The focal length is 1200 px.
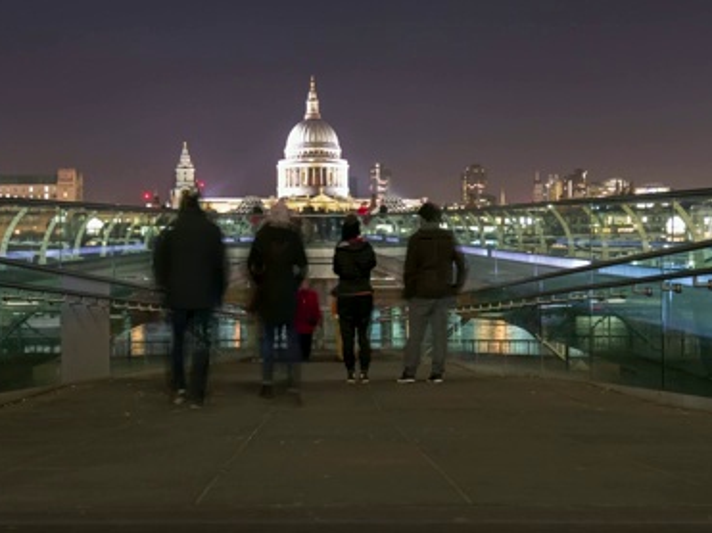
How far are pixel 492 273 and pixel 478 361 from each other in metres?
5.52

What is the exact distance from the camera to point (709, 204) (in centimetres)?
1403

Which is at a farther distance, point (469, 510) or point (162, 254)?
point (162, 254)

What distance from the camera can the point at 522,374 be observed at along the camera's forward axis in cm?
1700

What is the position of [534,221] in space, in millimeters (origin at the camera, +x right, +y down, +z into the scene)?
(3384, -857, 22853)

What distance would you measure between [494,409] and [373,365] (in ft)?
21.1

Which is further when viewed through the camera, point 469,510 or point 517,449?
point 517,449

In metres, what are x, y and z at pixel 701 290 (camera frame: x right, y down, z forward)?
(3.42, 0.24, 11.97)

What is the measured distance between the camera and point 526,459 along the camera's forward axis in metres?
7.88

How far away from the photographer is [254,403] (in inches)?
444

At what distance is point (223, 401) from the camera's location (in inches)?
452

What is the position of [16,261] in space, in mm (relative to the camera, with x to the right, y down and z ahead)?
(-3406, -48, 11946)

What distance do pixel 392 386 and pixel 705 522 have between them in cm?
721

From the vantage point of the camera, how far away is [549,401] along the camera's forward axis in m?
11.6

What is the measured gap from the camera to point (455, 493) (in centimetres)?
670

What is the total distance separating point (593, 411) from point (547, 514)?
4.74 m

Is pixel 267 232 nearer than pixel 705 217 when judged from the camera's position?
Yes

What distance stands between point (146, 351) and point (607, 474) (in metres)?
10.3

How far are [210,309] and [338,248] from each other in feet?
9.37

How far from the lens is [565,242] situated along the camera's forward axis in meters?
20.6

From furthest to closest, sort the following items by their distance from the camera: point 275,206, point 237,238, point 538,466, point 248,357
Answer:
point 237,238
point 248,357
point 275,206
point 538,466

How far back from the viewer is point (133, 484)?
700 cm

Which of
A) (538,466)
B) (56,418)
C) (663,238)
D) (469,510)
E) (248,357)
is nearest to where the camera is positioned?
(469,510)
